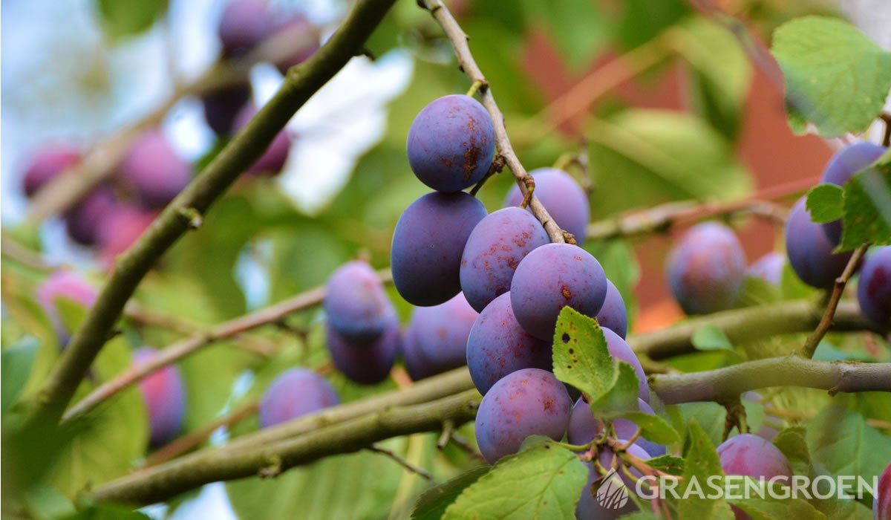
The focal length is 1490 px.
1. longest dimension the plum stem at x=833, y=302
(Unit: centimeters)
4.4 centimeters
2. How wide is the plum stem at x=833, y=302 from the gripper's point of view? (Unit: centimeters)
0.4 centimeters
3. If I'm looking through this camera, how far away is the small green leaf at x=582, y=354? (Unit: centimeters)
45.8 centimeters
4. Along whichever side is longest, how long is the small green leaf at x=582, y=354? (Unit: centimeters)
3.0 centimeters
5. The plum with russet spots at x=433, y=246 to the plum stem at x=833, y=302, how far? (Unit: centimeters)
13.8 centimeters
